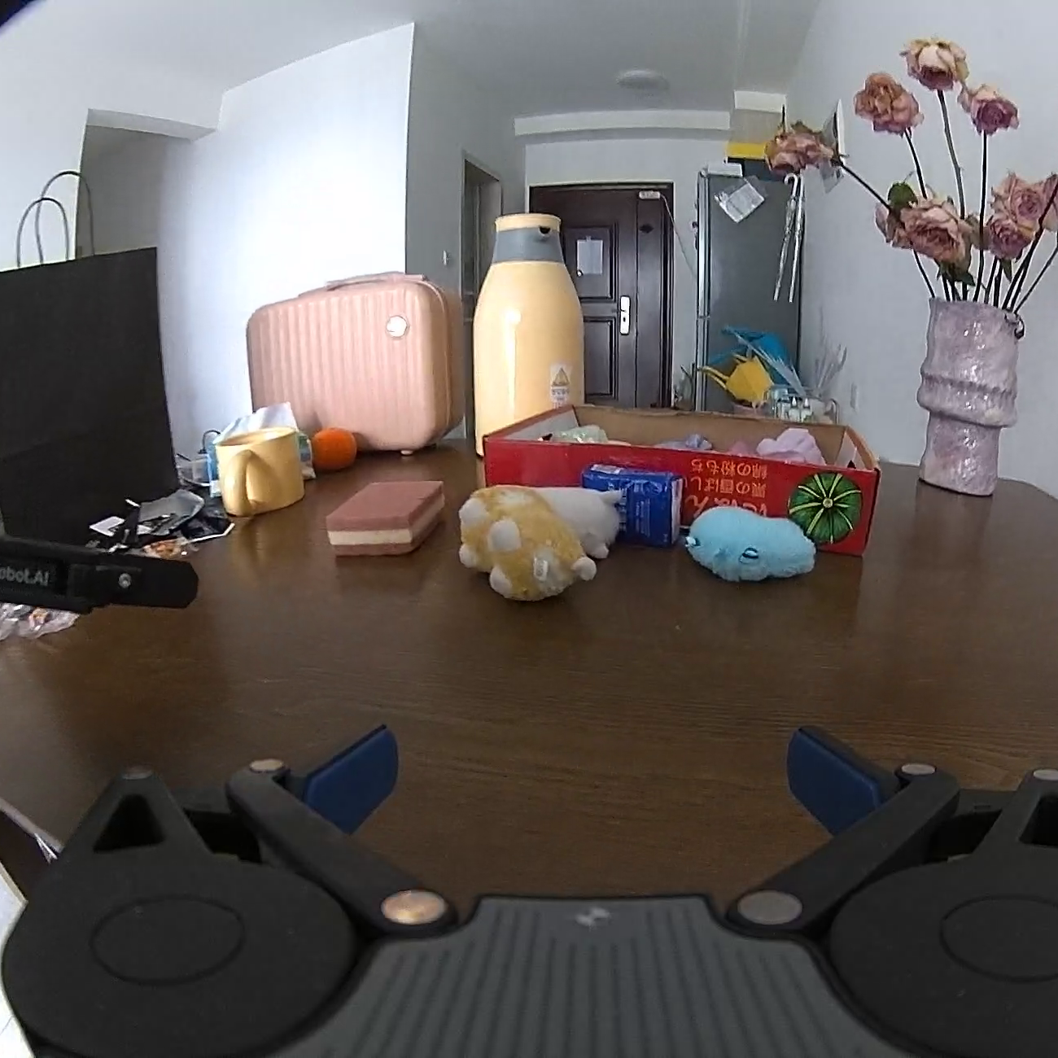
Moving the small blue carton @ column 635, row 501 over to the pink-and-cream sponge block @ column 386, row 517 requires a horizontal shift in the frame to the left.
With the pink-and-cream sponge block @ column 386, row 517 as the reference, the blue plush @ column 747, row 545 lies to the right in the picture.
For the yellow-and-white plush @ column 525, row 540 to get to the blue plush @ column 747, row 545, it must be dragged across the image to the right.
